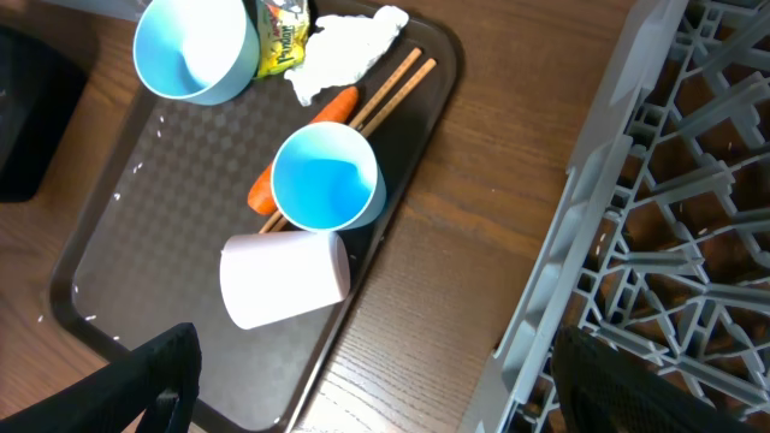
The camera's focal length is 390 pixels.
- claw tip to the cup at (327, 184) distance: 251 mm
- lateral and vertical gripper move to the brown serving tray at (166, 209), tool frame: left by 217 mm, down by 86 mm
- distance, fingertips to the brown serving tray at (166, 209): 366 mm
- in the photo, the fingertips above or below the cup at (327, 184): below
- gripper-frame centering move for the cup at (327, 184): left by 47 mm, down by 44 mm
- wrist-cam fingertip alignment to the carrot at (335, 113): left by 42 mm, up by 10 mm
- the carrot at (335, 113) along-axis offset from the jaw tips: 273 mm
